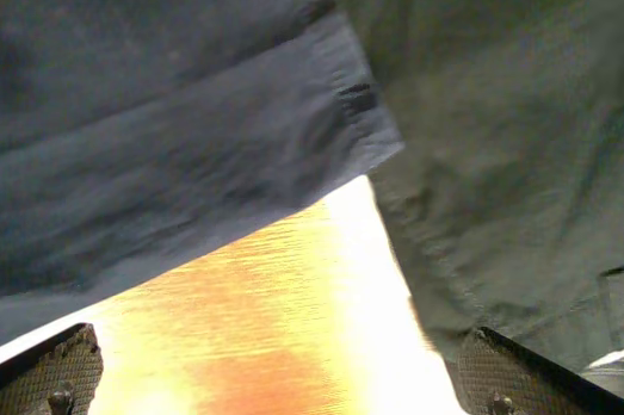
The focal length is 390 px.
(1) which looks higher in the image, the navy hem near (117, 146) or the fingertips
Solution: the navy hem near (117, 146)
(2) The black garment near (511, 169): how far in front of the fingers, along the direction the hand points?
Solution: 79mm
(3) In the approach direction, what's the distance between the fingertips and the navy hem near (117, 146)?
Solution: 96mm
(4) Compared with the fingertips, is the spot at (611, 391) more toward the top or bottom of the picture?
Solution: bottom
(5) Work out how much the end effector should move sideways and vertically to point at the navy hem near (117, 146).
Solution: left by 74mm, up by 23mm
